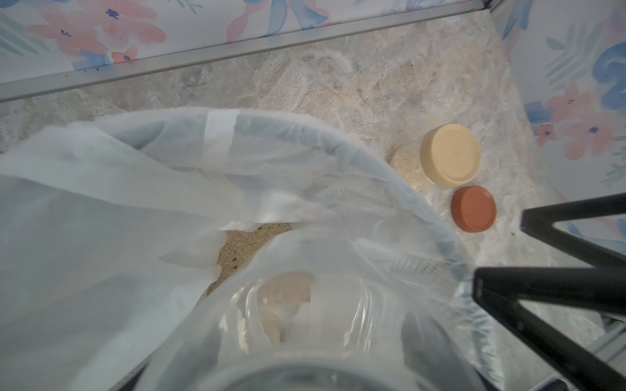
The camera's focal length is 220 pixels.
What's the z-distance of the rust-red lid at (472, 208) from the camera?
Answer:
40.3 cm
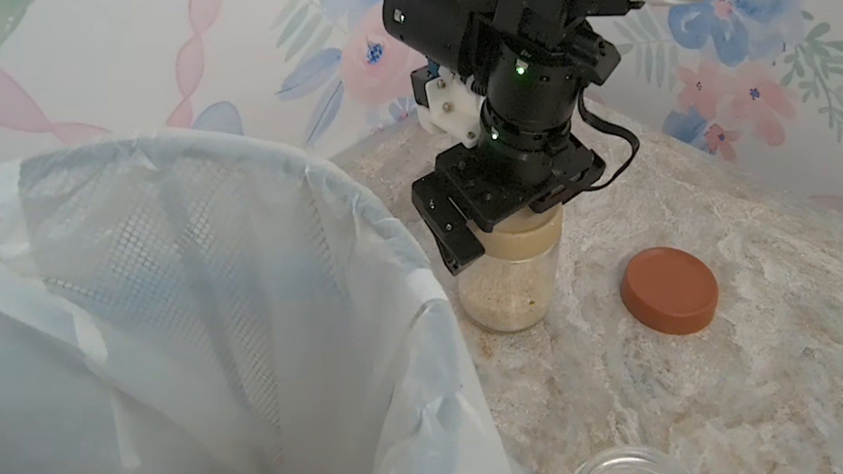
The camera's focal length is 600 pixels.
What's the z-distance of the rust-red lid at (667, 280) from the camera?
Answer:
52.4 cm
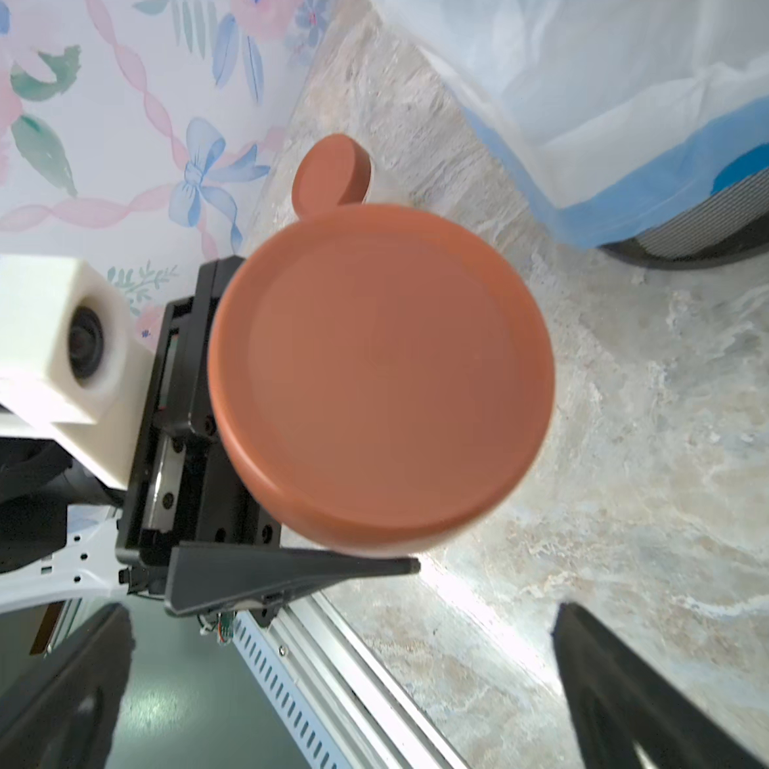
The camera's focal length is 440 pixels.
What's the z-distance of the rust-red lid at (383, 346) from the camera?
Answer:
9.6 cm
